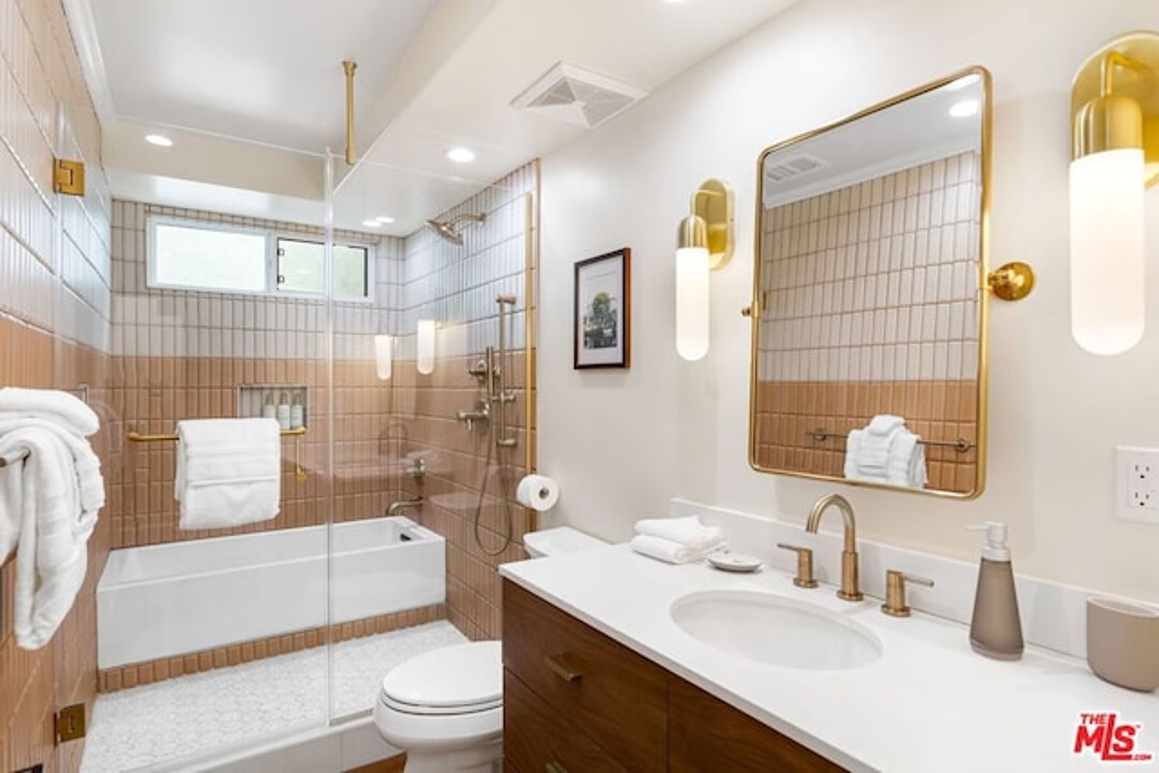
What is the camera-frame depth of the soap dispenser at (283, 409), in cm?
271.1
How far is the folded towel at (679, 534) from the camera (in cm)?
157.8
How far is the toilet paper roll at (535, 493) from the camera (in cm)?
233.4
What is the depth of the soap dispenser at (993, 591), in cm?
99.9
